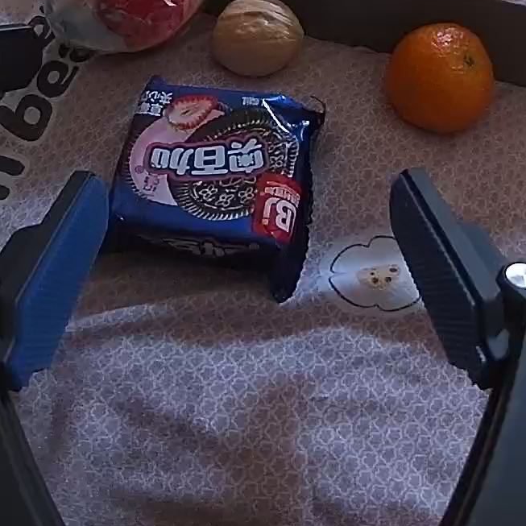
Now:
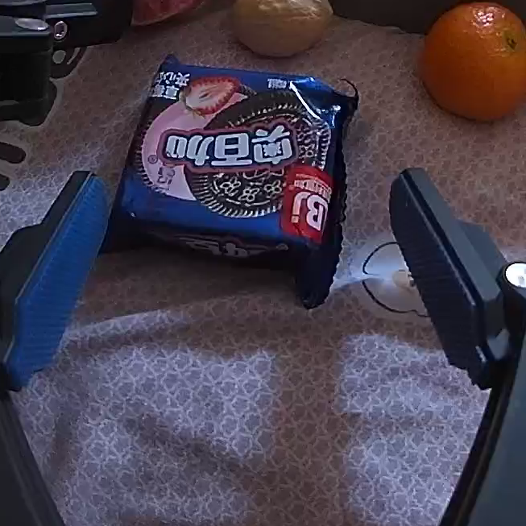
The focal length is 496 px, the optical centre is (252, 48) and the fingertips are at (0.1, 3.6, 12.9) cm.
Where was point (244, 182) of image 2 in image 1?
[220, 189]
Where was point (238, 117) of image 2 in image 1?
[216, 131]
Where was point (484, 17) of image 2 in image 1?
[443, 37]
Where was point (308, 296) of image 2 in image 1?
[278, 291]
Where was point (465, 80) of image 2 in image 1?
[426, 96]
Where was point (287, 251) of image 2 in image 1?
[259, 250]
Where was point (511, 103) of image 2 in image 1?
[469, 116]
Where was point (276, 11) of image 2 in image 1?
[251, 35]
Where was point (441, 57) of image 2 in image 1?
[404, 75]
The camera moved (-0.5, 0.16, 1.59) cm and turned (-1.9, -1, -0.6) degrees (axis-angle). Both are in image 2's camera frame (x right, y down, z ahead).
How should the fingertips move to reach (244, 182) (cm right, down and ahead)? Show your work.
Match in image 1: (220, 189)
Lens distortion: small
With the camera's turn undone = (220, 189) rotated by (1.9, 1, 0.6) degrees = (228, 171)
Shift in x = 228 - 244 = -16 px
Pixels from centre = 228 - 252 = -24 px
Depth = (focal length * move right - pixels from centre * move ahead) / shift = (496 * (-0.5) - (-24) * 1.59) / (-16) = (-248 - (-38.16)) / (-16) = -209.84 / (-16) = 13.1 cm
Right of the camera = (x - centre x) * depth / focal length = (244 - 252) * 13.1 / 496 = -0.2 cm
Down from the camera = (y - centre y) * depth / focal length = (182 - 48) * 13.1 / 496 = 3.5 cm
Offset = (right, down, depth) - fingertips = (-0.2, 3.5, 13.1) - (0.1, 3.6, 12.9) = (-0.3, -0.1, 0.2) cm
Between the fingers? yes
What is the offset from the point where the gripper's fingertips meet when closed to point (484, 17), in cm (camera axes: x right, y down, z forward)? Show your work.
Match in image 1: (443, 37)
Lens distortion: too large to triangulate
Estimated depth ~ 14.6 cm
Right of the camera ~ 7.4 cm
Down from the camera ~ -1.0 cm
Offset = (right, down, depth) - fingertips = (7.4, -1.0, 14.6) - (0.1, 3.6, 12.9) = (7.3, -4.6, 1.7) cm
Between the fingers? no
